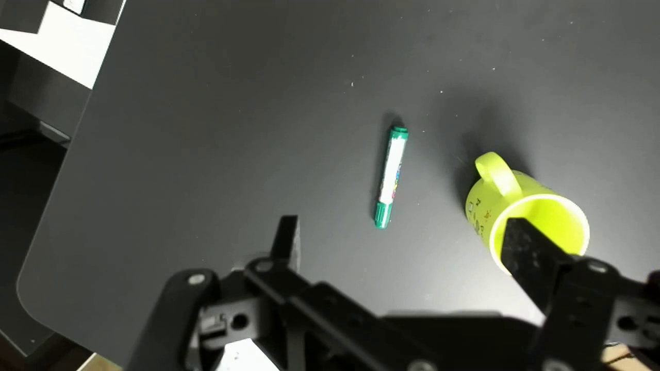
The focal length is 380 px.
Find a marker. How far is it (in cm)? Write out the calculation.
Location: (391, 175)
Endpoints: (381, 229), (400, 126)
Span in pixels = √((400 − 381)² + (229 − 126)²) = 105 px
Actual span ≈ 11.9 cm
Distance = focal length × actual span / span in pixels = 380 × 11.9 / 105 = 43.1 cm
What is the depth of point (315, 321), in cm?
8.6
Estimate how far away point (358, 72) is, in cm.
40.3
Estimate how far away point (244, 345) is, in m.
0.516
